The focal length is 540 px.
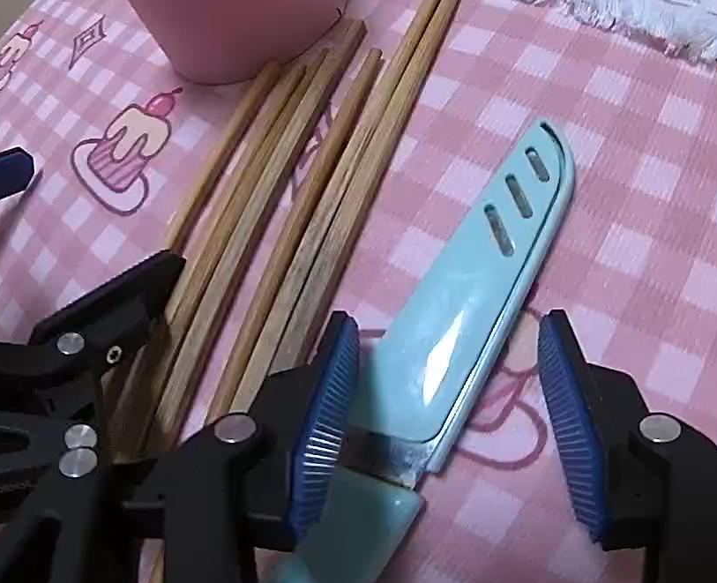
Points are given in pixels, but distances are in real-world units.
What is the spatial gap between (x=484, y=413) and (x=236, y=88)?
138 millimetres

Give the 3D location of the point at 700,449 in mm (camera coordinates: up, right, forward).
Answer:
(-26, 48, 67)

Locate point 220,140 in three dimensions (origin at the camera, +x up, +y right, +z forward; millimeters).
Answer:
(48, -47, 174)

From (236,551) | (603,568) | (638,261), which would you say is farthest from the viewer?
(638,261)

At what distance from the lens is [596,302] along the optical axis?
0.12 metres

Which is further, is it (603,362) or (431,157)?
(431,157)

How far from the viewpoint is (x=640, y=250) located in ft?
0.41

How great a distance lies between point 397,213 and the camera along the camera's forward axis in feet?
0.49

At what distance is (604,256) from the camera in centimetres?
12.7

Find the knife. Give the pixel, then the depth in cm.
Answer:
(447,344), 12.7 cm

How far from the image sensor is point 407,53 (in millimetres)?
165

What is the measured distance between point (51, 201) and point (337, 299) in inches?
5.23

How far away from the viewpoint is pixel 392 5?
17.8 centimetres

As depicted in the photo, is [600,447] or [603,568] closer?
[600,447]

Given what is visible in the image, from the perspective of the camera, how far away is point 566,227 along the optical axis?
0.437 feet

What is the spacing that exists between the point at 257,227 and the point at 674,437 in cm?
12.3

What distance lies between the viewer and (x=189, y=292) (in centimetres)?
15.7

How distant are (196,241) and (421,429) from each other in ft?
0.29
